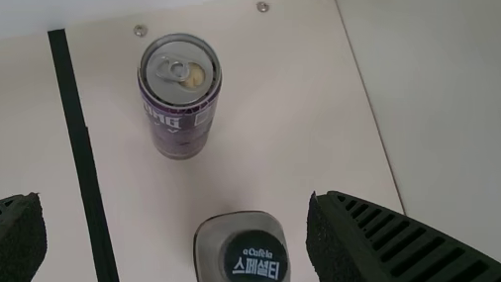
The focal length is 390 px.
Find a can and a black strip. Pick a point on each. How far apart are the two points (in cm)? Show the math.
Can: at (179, 77), depth ≈ 25.6 cm
Black strip: at (78, 132), depth ≈ 40.1 cm
Difference across the image ≈ 11.5 cm
Depth difference = 40.1 - 25.6 = 14.5 cm
Straight-line distance = √(difference across the image² + depth difference²) = √(11.5² + 14.5²) = 18.5 cm
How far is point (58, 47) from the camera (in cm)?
41.5
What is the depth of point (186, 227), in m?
0.391
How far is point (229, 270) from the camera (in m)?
0.224
